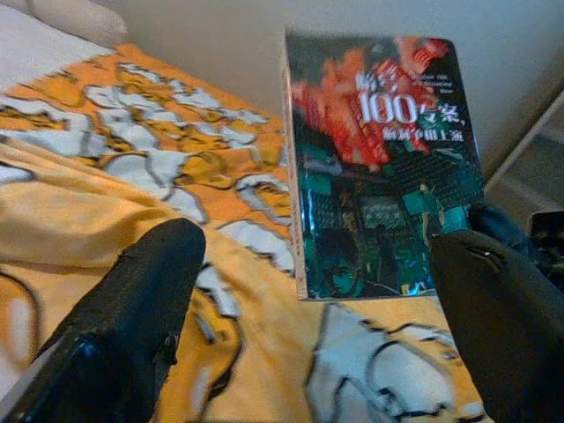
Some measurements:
Prompt: what depth is the spot at pixel (141, 118) at
I need it in millimetres. Tell me briefly.
Response: Estimated at 772 mm.

Prompt: how far is it the spot at pixel (306, 315) to the spot at pixel (367, 290)
I need it in millimetres. Tell me briefly.
Response: It comes to 254 mm.

Prompt: Is a book in the frame? Reply YES or NO.
Response: YES

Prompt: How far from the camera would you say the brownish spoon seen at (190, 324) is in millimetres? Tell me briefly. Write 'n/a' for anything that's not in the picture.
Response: n/a

